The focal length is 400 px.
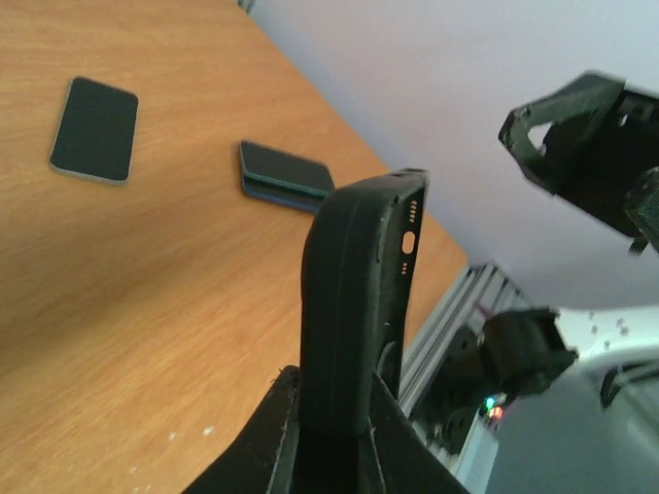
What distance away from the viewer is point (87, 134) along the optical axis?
1.394ft

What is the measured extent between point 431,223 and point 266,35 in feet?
1.608

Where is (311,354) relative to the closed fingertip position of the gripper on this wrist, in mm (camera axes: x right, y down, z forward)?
(-3, -17, -33)

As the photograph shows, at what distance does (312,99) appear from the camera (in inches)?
29.32

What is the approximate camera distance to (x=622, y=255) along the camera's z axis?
641 millimetres

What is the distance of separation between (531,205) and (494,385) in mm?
360

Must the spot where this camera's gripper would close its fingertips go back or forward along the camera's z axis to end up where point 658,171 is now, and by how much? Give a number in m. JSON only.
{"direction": "forward", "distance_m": 0.047}

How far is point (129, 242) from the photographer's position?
39.1 centimetres

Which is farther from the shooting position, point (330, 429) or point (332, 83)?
point (332, 83)

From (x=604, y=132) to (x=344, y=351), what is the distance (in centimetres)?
23.4

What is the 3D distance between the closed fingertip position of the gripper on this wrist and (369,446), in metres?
0.034

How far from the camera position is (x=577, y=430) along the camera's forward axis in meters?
0.607

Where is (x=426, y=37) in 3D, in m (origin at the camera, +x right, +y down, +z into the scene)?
(0.169, -0.348, 0.674)

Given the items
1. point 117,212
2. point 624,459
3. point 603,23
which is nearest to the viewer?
point 117,212

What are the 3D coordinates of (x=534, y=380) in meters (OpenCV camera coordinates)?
(0.213, 0.139, 0.408)

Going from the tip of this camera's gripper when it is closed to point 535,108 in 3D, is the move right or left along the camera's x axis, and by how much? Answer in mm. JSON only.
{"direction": "right", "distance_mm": 97}

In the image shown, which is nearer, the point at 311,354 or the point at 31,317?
the point at 311,354

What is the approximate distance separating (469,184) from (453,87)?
0.169 meters

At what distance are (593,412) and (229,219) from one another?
664mm

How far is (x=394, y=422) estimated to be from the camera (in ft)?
0.215

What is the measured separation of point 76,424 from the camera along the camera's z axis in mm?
289

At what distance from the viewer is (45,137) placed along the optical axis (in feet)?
1.326

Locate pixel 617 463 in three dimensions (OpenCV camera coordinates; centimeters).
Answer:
(44.6, 33.7, 61.3)

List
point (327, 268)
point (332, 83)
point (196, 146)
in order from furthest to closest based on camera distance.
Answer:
1. point (332, 83)
2. point (196, 146)
3. point (327, 268)

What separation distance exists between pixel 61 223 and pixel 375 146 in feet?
1.880

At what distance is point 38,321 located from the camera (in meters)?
0.312

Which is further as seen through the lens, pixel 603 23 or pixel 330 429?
pixel 603 23
